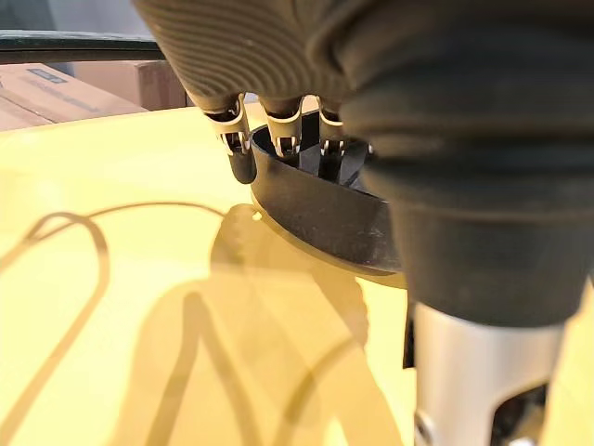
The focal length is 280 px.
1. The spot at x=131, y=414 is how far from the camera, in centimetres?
~8.0 centimetres
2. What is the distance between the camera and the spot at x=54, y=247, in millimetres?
~118 millimetres
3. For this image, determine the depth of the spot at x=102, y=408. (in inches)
~3.2 inches
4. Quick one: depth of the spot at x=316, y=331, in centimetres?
~11.5 centimetres
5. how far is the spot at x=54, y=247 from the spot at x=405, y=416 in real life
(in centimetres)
~15.4 centimetres
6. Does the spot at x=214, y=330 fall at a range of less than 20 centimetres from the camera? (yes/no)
yes
